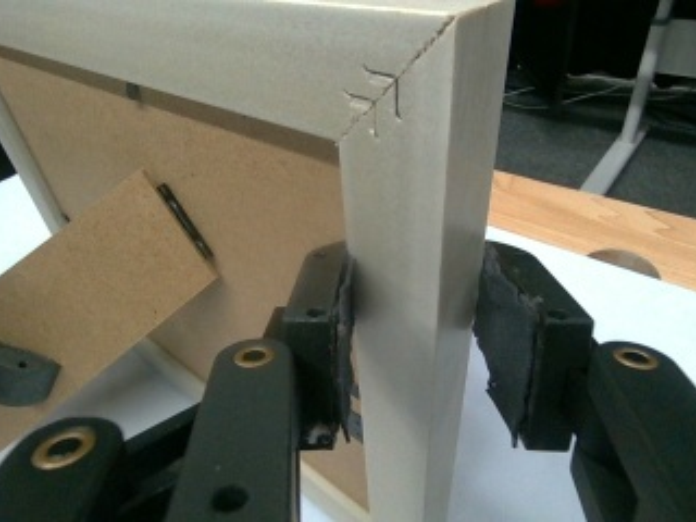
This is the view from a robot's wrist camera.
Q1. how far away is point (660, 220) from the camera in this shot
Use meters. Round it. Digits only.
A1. 0.35

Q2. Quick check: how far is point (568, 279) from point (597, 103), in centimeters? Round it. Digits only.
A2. 174

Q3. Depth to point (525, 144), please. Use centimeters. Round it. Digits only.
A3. 158

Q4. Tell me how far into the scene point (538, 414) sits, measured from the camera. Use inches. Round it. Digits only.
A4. 3

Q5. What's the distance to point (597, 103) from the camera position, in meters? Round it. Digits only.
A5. 1.72

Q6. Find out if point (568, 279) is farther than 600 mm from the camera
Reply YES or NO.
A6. NO

